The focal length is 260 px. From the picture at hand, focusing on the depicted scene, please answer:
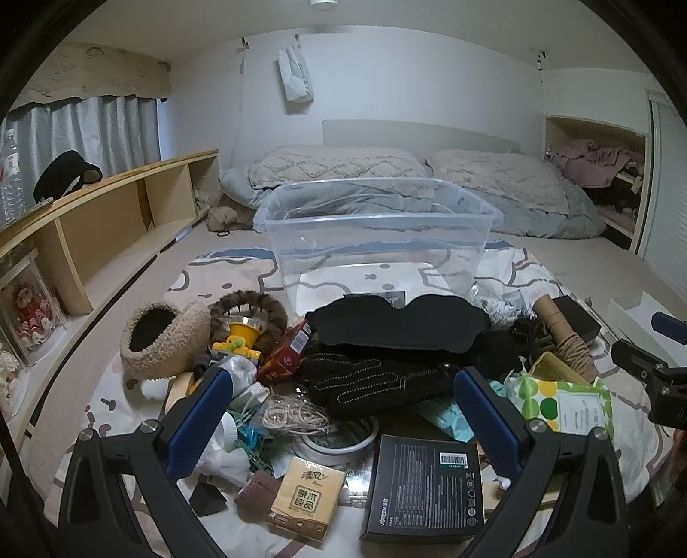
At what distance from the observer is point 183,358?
0.985ft

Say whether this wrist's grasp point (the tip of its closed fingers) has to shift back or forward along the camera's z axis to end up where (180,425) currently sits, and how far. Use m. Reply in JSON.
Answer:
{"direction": "back", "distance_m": 0.064}

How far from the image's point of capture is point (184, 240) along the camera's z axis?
840 millimetres

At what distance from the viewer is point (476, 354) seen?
282 millimetres

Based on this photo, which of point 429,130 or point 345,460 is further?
point 429,130

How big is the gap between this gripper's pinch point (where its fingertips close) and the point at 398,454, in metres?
0.136

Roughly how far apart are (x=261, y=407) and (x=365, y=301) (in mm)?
194

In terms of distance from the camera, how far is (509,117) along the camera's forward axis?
102.9 centimetres

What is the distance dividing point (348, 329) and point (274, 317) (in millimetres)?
155

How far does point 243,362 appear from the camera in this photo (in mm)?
309

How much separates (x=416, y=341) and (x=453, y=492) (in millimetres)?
174

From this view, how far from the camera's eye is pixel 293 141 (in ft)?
3.769

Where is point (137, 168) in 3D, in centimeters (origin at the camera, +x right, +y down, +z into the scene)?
(-62.0, -38.2, 55.9)

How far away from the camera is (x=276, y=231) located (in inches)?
13.58

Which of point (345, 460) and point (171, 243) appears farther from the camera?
point (171, 243)

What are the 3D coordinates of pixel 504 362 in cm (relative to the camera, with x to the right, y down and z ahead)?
(20.1, 8.4, 27.2)

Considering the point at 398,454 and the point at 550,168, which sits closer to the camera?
the point at 398,454

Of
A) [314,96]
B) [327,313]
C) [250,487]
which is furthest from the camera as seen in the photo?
[314,96]

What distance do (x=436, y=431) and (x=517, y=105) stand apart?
5.615 ft

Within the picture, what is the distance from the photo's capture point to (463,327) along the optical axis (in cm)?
29.0

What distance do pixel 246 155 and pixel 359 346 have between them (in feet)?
4.164

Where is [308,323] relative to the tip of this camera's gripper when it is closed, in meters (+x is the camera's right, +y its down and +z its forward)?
(-0.043, 0.004, 0.216)

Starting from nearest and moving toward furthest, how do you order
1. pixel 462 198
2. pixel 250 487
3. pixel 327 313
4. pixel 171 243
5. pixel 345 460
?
pixel 250 487, pixel 345 460, pixel 327 313, pixel 462 198, pixel 171 243

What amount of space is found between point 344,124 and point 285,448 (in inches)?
51.97

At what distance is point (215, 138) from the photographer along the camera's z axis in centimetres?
109.7

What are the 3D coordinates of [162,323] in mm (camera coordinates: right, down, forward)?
(-297, 49, 365)

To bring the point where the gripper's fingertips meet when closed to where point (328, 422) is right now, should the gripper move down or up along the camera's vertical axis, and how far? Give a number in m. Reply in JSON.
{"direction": "down", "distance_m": 0.098}
